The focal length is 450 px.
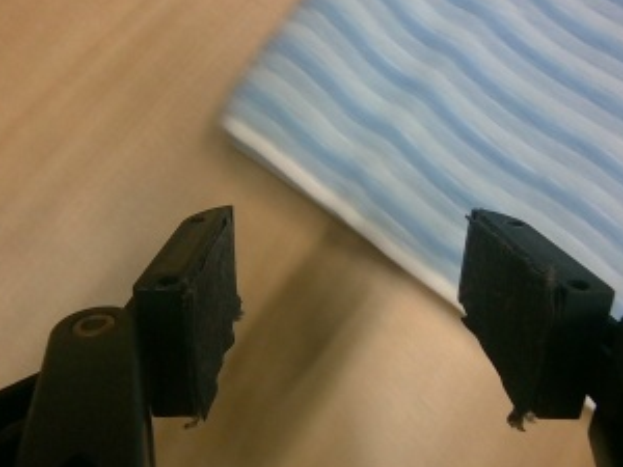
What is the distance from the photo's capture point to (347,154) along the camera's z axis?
0.511ft

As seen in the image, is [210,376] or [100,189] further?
[100,189]

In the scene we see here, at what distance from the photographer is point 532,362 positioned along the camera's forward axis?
77 millimetres

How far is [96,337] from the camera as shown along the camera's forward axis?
67 millimetres

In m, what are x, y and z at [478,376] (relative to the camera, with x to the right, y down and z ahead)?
(0.057, 0.049, 0.155)

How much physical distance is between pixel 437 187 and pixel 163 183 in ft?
0.311

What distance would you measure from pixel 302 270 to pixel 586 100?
119 mm

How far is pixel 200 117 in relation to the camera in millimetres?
157

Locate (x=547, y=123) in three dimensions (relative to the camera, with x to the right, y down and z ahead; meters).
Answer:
(0.084, -0.039, 0.160)

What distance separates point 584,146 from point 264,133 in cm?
11.4

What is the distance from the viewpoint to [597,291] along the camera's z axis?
70 mm

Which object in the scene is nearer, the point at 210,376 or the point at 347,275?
the point at 210,376

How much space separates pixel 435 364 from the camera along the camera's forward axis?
15.4cm

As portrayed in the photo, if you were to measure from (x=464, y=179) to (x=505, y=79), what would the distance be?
3.9cm

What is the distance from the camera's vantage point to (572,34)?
0.163 m

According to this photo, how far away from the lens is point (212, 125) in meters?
0.157

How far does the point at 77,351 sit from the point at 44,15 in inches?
5.70

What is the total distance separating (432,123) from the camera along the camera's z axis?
15.8cm

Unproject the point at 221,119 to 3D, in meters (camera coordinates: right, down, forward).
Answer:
(-0.032, -0.040, 0.157)

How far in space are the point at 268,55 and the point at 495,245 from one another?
10.5 cm

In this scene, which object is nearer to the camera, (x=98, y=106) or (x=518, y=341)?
(x=518, y=341)
